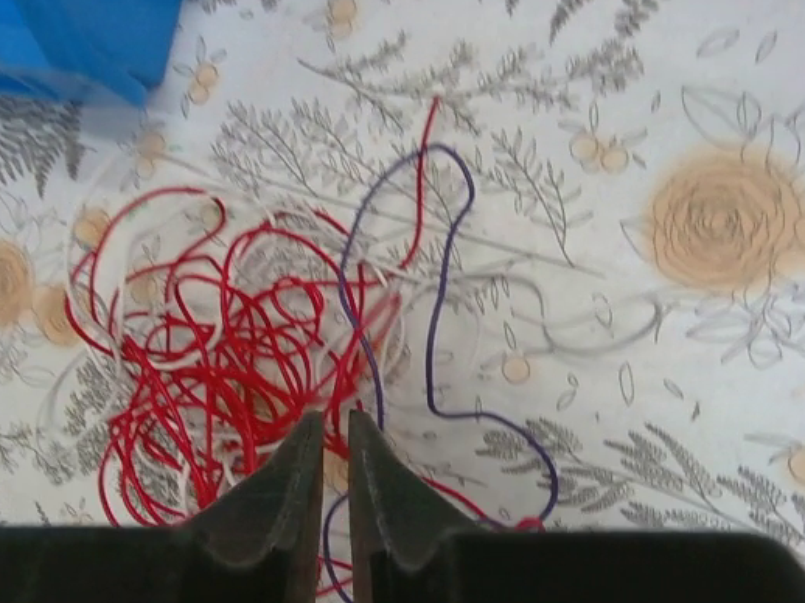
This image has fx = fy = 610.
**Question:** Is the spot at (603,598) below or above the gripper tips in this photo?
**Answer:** below

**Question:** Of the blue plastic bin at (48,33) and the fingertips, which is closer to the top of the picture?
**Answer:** the blue plastic bin at (48,33)

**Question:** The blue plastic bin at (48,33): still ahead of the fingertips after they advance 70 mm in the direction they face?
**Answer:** yes

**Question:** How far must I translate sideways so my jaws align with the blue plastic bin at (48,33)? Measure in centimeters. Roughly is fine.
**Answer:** left by 9

